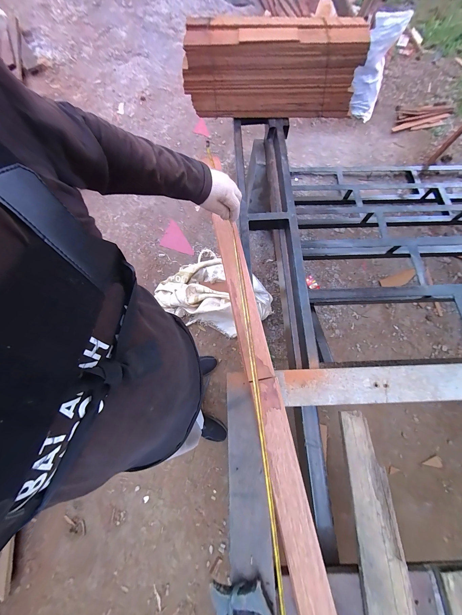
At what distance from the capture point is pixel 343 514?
3.352ft

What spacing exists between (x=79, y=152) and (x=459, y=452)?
2.001m

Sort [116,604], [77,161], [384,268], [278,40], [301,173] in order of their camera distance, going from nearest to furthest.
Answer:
[77,161] < [278,40] < [116,604] < [384,268] < [301,173]

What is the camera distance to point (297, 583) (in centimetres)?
41.7

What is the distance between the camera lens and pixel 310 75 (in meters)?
0.811

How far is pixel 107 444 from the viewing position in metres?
0.241

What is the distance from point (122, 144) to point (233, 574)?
2.855 feet

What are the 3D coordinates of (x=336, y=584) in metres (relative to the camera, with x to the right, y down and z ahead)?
(0.216, 0.569, 0.463)

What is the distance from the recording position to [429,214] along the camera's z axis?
144.8cm

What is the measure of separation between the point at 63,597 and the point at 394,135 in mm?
3770

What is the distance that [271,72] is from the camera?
2.719 ft

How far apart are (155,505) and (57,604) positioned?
20.76 inches

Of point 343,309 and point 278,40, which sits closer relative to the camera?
point 278,40

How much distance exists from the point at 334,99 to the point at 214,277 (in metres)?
0.928

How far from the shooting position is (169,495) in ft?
3.664

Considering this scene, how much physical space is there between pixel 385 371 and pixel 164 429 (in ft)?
1.904

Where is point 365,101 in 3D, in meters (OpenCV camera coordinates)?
(1.159, -1.772, 1.943)

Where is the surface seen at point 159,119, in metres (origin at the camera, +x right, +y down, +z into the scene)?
(-0.615, -1.608, 1.929)

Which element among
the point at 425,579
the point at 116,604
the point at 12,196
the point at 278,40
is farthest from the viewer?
the point at 116,604

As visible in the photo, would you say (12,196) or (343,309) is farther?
(343,309)

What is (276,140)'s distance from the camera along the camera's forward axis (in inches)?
36.25

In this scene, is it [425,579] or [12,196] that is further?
[425,579]

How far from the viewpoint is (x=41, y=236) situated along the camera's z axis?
0.521 feet
